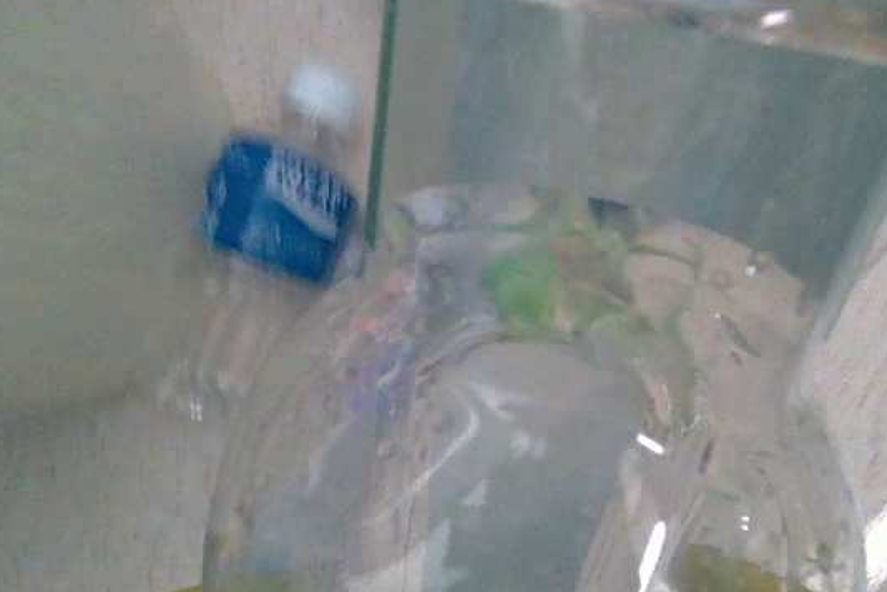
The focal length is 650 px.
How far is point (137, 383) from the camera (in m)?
0.341
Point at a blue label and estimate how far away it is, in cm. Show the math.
Location: (281, 212)
Edge pixels: (209, 181), (348, 233)
Apparent size = √((348 − 209)² + (233 − 181)²) = 148 px
True size ≈ 6.0 cm
Distance from the camera = focal length × true size / apparent size = 650 × 6.0 / 148 = 26.4 cm
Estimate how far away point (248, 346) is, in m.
0.326
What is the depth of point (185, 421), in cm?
33.3
